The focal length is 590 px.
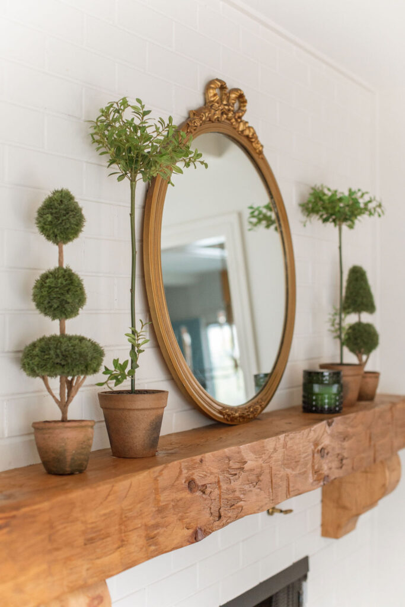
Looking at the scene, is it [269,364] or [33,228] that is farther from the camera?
[269,364]

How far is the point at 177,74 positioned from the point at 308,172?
2.25 feet

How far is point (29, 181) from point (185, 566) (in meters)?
1.05

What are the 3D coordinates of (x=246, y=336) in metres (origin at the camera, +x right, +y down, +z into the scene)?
(0.13, 0.10, 1.69)

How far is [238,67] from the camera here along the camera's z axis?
1.74 metres

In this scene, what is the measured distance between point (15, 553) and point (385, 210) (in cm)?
203

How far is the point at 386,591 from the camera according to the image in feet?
7.57

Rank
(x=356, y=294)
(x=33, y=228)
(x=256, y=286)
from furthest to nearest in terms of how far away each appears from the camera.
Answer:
(x=356, y=294), (x=256, y=286), (x=33, y=228)

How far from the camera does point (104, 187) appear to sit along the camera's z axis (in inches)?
52.7

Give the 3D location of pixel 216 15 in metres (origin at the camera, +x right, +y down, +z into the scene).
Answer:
(0.04, -0.83, 1.68)

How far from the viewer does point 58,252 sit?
47.1 inches

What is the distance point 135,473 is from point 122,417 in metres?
0.14

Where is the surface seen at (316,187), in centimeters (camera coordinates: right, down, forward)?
(40, -41, 206)

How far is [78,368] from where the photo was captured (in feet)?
3.46

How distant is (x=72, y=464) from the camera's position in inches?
41.1

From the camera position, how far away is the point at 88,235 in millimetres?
1306

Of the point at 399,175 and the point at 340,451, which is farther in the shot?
the point at 399,175

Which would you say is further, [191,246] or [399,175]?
[399,175]

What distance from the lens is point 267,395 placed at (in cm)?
173

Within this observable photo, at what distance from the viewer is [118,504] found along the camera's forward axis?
1008mm

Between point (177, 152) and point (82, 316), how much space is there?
16.1 inches

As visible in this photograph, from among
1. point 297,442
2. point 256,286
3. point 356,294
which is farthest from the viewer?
point 356,294

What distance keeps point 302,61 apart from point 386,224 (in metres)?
0.77
